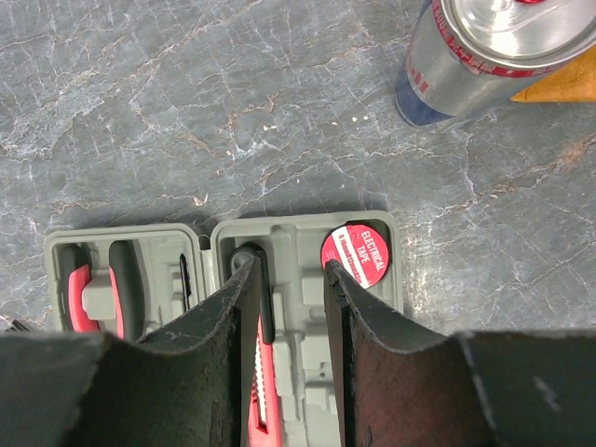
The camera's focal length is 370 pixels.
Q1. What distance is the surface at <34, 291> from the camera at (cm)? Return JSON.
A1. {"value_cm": 29.8}

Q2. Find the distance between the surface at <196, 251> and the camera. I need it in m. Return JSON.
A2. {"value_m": 0.245}

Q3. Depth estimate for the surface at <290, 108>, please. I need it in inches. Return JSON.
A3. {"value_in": 9.8}

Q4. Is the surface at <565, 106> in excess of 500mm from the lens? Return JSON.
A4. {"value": false}

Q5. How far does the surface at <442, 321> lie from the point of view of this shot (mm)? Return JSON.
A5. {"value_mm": 247}

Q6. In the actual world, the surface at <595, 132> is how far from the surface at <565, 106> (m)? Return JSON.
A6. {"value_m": 0.024}

